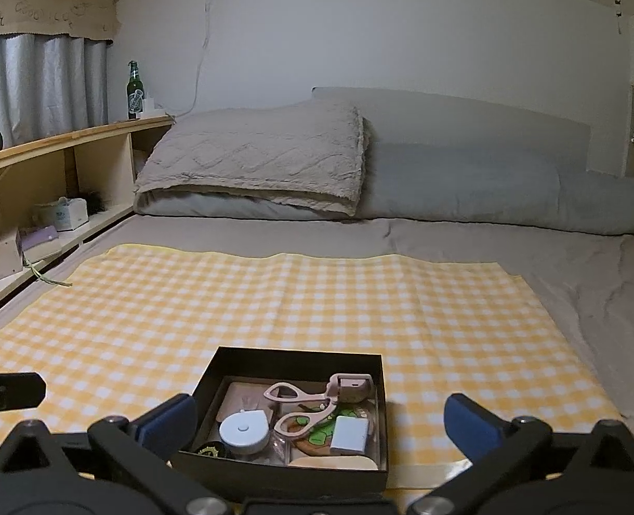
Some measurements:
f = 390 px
The yellow checked cloth at (211,304) farther than the white round tape measure at (243,432) by?
1: 0.34 meters 2: 0.53 meters
Answer: 1
Depth-wise, which is further back, the point at (182,10) or the bed at (627,304)?
1: the bed at (627,304) 2: the point at (182,10)
Answer: 2
Kindly provide the distance between the bed at (627,304) and the small white block at (350,434).
1: 0.71 meters 2: 1.01 meters
Answer: 1
How far does the camera sit from the small white block at (350,434)?
1: 0.71 meters 2: 0.18 meters 3: 0.36 meters 4: 0.09 meters
Answer: 3
Depth estimate for the green bottle at (136,91), please.
1: 1.35 meters 2: 0.63 meters
Answer: 1
